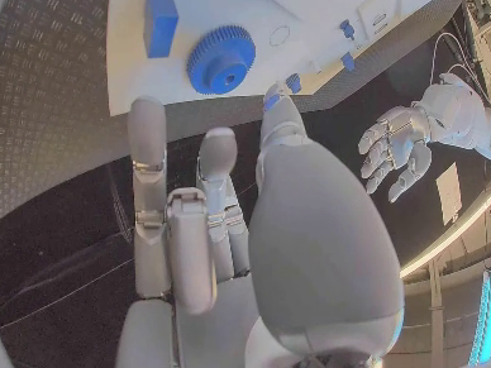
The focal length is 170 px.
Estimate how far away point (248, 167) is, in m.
0.97
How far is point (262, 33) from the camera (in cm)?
13.9
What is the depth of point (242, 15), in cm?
10.9
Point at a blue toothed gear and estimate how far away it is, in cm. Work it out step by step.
Pixel: (224, 57)
Endpoints: (200, 91), (242, 28)
Size in the image = √((242 − 200)² + (91 − 28)²) = 76 px
Actual size ≈ 5.7 cm
Distance = focal length × actual size ÷ size in the image = 170 × 5.7 ÷ 76 = 12.8 cm
